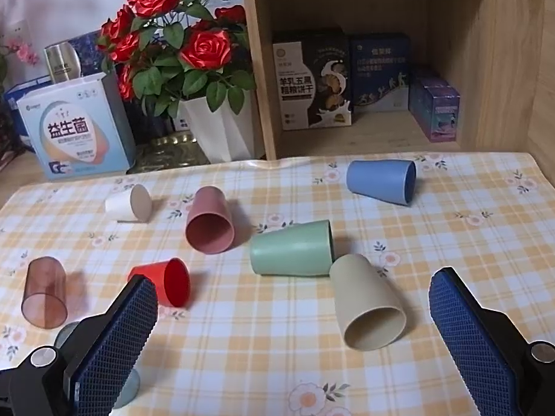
Need the teal cup @ x=301, y=249's length. Report lengths in inches.
4.2 inches, roughly.
When you look at this picture and think about how far things are from the camera, which would you say is nearer, the beige cup @ x=378, y=328 or the teal cup @ x=301, y=249?
The beige cup sits closer.
Of the blue-white box @ x=76, y=121 and the red cup @ x=170, y=276, which sits deeper in the scene?
The blue-white box is deeper.
open gripper how much for the teal cup @ x=301, y=249 in inches?
2.5 inches or so.
how far is it the blue-white box @ x=76, y=121 to the red cup @ x=170, y=276
Report lengths in inches.
Close to 21.4 inches.
